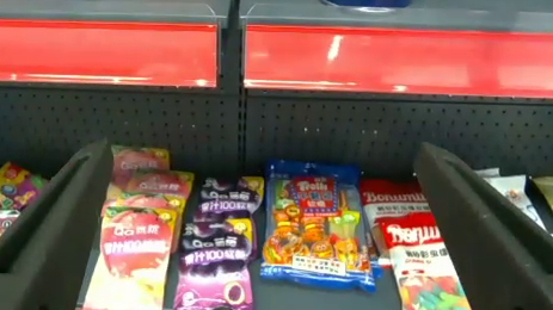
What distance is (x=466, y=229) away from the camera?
10.6 cm

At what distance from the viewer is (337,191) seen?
667 mm

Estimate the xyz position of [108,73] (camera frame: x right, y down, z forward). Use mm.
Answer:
(-114, -55, 254)

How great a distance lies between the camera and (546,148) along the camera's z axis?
28.32 inches

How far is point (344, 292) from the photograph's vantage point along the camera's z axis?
1.843 feet

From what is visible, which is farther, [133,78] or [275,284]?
[275,284]

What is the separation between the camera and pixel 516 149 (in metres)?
0.718

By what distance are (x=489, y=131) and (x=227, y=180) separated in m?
0.452

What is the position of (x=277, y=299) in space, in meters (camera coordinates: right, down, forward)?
(0.001, 0.205, 0.544)

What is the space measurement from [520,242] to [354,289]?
0.507 metres

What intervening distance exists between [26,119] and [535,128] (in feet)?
2.872

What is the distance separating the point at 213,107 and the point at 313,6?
40.9 centimetres

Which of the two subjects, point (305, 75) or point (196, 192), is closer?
point (305, 75)

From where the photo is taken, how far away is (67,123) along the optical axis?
66.1 centimetres

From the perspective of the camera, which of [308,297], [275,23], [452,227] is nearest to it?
[452,227]

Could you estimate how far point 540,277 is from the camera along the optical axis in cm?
8.3

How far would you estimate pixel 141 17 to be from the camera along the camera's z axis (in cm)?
24.5

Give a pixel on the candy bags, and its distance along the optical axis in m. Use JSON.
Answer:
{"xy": [213, 248], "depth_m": 0.585}
